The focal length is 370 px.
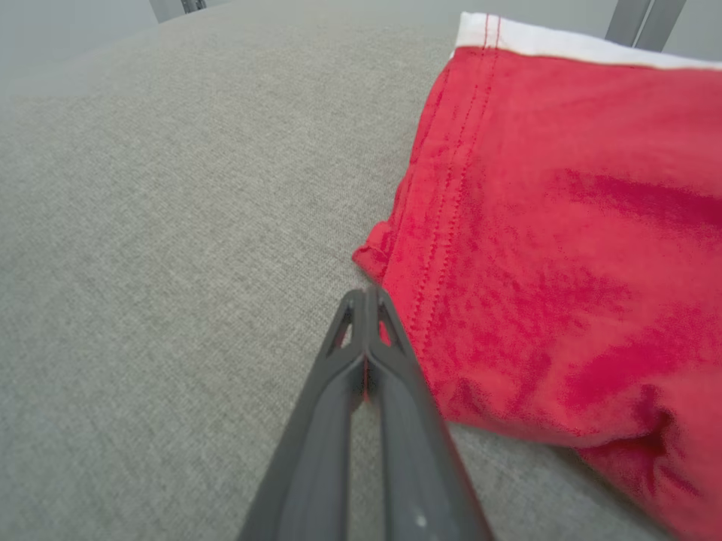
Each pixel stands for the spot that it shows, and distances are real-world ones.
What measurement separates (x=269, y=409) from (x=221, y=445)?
0.02m

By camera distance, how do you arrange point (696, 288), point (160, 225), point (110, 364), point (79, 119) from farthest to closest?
point (79, 119), point (160, 225), point (110, 364), point (696, 288)

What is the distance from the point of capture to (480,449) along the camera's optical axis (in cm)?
10.1

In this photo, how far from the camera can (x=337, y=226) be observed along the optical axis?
15.5 cm

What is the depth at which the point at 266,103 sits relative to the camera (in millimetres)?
224

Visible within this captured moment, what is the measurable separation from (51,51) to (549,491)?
95.7 centimetres

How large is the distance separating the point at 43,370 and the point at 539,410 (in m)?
0.17

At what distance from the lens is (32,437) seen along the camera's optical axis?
12.0 cm

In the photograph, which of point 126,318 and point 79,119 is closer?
point 126,318

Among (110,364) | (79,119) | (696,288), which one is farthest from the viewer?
(79,119)

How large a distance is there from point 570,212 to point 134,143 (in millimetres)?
228

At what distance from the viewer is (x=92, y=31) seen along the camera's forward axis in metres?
0.68

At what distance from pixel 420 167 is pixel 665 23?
539 mm

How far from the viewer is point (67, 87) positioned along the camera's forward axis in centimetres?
28.4

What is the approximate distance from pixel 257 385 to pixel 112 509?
0.05m

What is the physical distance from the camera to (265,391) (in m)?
0.12

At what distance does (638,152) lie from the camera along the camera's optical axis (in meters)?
0.10

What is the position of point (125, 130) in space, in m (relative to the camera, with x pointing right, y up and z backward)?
(-0.147, 0.088, -0.225)

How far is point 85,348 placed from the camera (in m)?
0.14

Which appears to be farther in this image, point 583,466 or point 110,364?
point 110,364

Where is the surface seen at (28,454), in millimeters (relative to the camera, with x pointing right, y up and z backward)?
(-112, -62, -117)

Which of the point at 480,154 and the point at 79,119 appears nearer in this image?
the point at 480,154

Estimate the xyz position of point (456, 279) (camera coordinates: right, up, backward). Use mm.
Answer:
(28, -3, -109)
